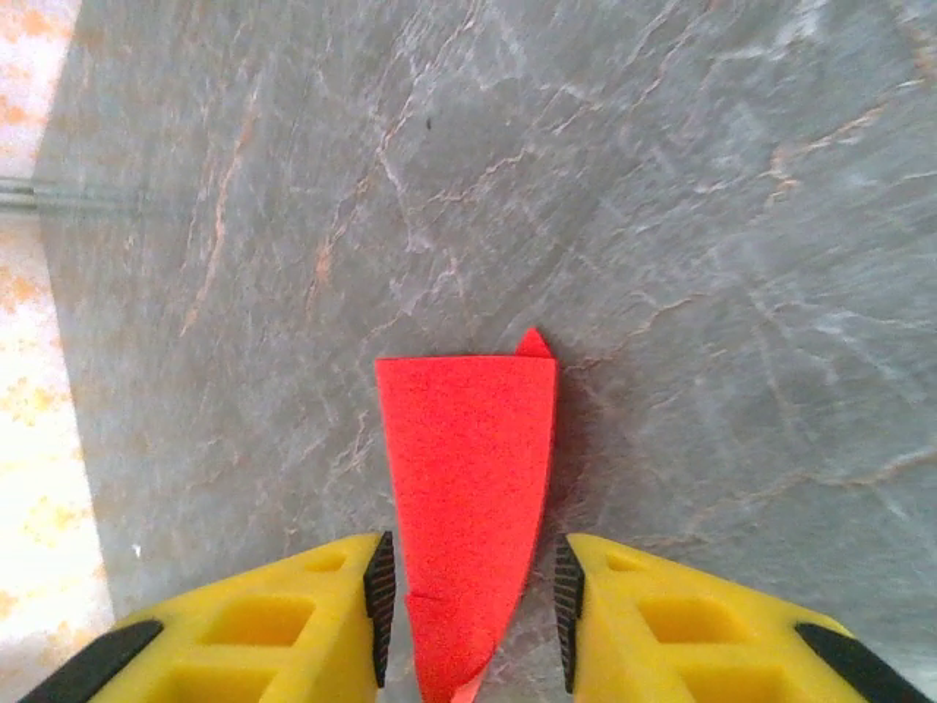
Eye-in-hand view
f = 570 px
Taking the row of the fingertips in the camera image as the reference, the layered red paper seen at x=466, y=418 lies above it.
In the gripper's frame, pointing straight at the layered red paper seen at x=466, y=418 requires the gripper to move down.
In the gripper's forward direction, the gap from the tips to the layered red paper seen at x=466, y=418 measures 9 cm.
